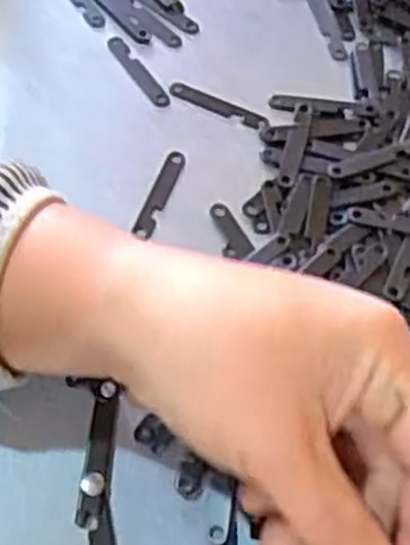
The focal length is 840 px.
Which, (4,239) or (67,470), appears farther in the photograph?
(67,470)

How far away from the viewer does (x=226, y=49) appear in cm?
43.3

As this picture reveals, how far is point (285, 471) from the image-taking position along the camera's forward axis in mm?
243

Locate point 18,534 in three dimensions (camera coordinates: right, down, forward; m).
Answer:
(-0.066, 0.093, 0.296)

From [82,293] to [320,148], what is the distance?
181mm

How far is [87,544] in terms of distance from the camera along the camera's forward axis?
11.69 inches

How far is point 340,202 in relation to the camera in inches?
15.06

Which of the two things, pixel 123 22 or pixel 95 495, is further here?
pixel 123 22

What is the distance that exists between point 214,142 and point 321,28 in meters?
0.100

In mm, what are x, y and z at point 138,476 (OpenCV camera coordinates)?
(-25, 75, 312)

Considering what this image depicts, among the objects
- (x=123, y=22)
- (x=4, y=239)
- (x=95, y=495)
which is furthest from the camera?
(x=123, y=22)

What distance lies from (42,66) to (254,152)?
0.116m

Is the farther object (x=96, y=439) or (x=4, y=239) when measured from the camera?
(x=96, y=439)

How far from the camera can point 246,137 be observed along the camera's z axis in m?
0.403

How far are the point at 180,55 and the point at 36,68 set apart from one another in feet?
0.244

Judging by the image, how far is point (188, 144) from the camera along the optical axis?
1.302 ft

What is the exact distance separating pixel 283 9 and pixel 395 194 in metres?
0.135

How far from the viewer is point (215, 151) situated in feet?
1.307

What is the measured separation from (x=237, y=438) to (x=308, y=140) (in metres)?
0.194

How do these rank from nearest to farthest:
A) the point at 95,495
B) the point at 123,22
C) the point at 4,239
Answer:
the point at 4,239
the point at 95,495
the point at 123,22

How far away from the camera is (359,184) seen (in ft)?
1.265

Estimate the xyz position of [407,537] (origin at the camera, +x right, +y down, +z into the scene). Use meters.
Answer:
(0.059, 0.078, 0.258)

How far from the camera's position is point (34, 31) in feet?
1.388
